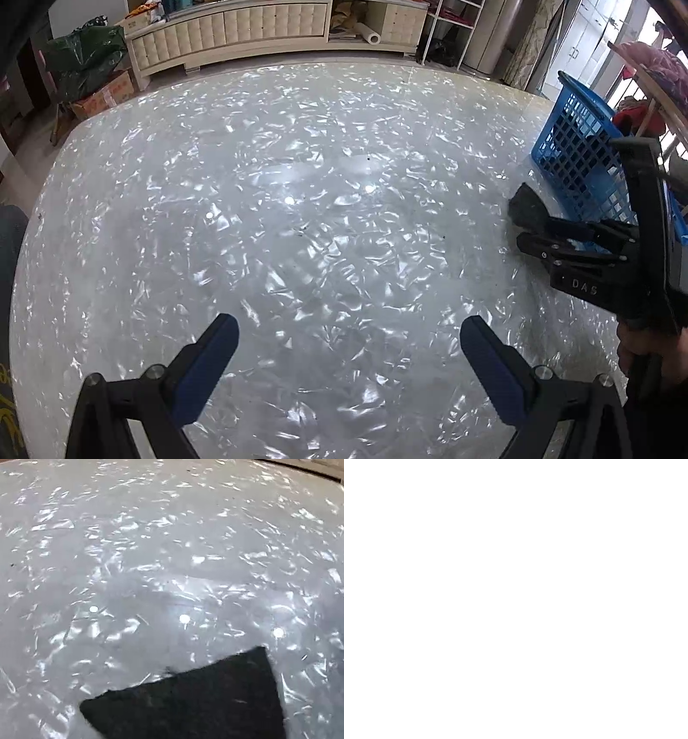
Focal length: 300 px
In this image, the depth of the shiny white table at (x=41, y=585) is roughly 17.8 cm.
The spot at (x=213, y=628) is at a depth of 15.5 cm.
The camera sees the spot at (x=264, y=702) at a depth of 11.7 cm.
